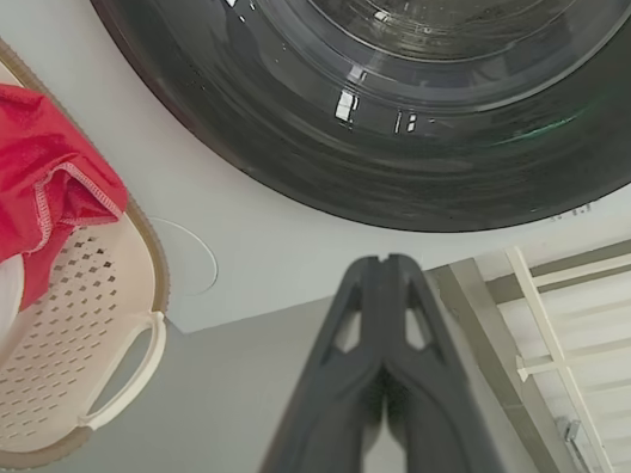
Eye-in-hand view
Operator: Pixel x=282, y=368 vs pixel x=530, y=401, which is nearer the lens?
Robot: pixel x=282, y=368
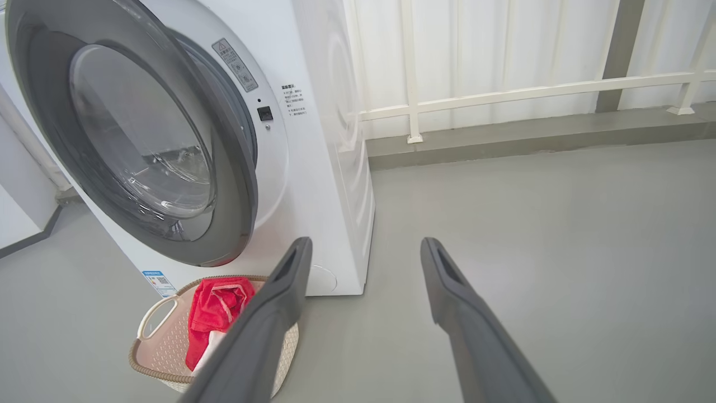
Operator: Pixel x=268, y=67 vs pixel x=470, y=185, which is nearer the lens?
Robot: pixel x=268, y=67
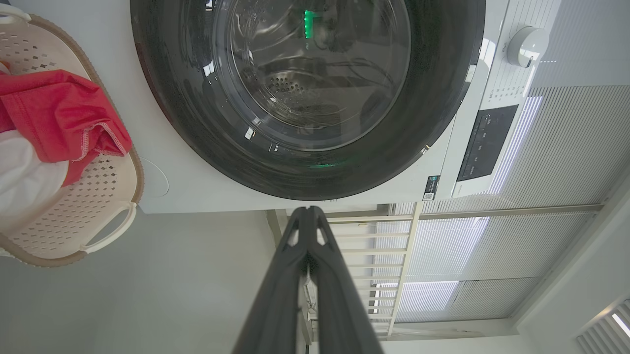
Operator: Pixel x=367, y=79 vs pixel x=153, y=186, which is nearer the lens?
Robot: pixel x=367, y=79
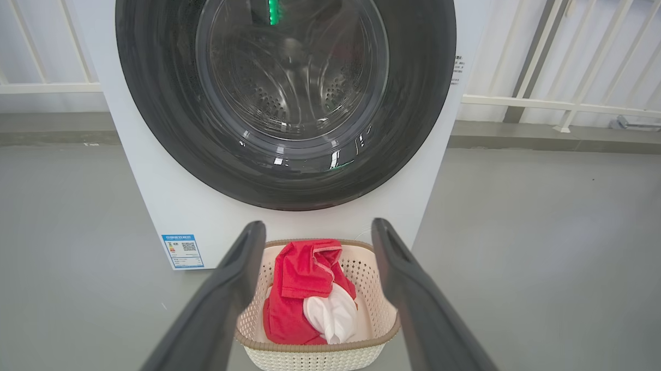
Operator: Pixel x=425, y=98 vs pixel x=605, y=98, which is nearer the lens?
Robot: pixel x=425, y=98
